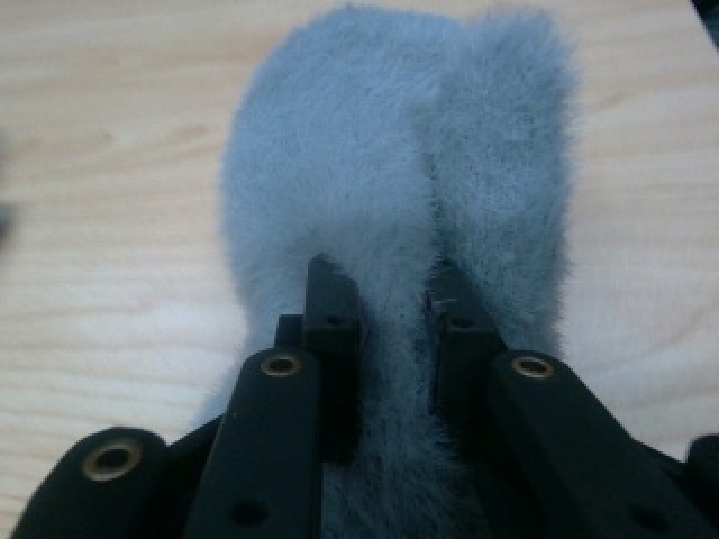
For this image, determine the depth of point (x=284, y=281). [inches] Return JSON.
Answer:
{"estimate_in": 4.4}
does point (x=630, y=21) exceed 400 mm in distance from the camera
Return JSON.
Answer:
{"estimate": false}
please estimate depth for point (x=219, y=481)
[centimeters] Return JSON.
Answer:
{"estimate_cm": 5.1}
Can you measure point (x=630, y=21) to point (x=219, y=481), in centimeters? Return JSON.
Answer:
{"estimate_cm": 26.7}
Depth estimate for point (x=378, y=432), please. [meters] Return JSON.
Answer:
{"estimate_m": 0.087}
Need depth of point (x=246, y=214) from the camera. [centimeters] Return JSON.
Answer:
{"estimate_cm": 12.3}
